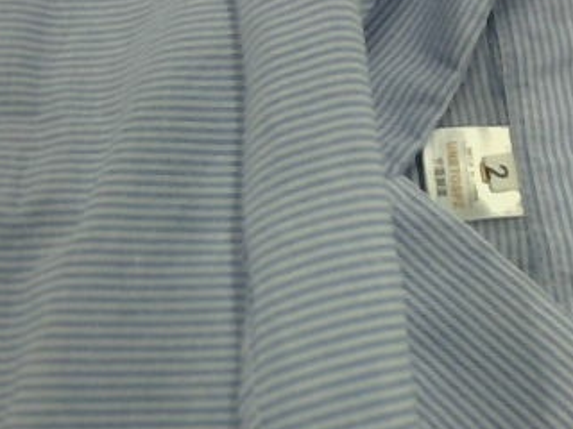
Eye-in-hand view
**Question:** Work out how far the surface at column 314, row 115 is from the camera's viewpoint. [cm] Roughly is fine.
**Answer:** 18

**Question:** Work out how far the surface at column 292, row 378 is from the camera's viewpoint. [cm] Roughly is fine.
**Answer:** 17

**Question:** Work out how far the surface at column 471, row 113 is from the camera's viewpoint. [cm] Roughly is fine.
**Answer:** 22

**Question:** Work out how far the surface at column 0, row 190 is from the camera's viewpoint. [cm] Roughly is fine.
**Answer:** 22

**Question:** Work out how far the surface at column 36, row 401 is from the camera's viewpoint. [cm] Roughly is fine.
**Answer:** 19

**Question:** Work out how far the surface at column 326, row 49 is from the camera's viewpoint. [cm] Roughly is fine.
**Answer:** 18

